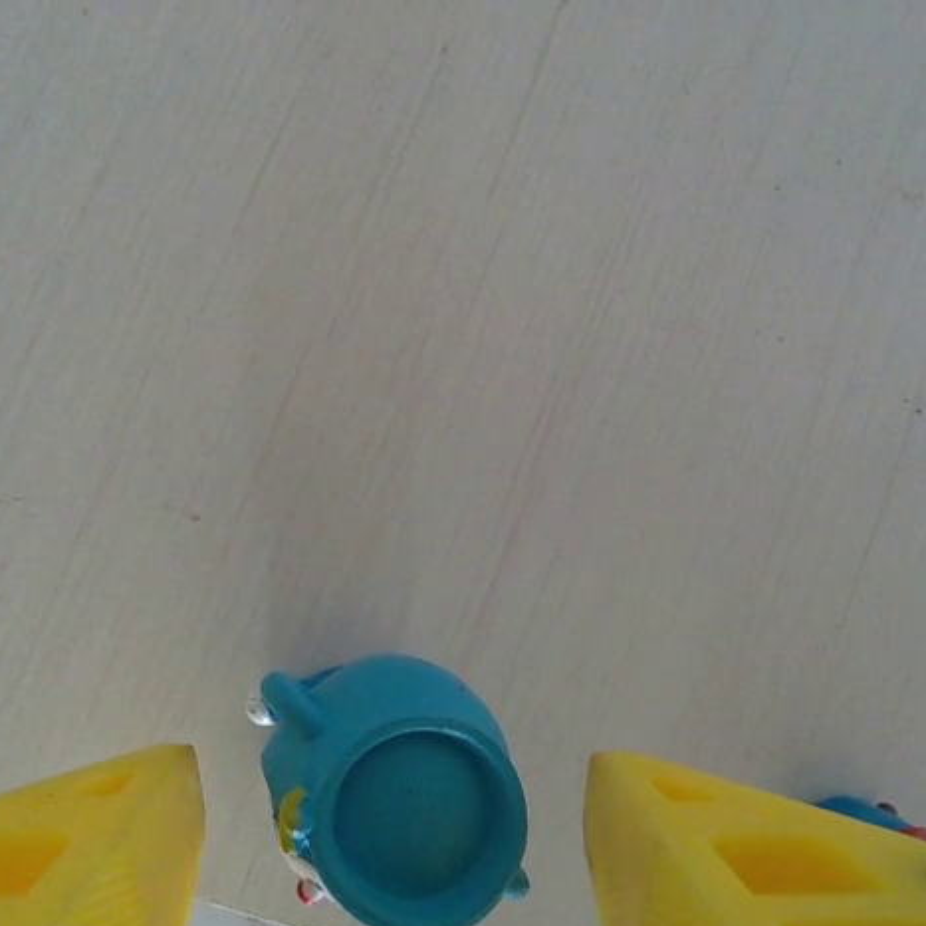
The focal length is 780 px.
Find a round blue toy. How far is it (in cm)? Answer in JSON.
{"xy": [387, 772], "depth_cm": 7.9}
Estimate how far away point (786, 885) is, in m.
0.071
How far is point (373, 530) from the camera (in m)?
0.123
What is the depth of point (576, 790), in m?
0.128
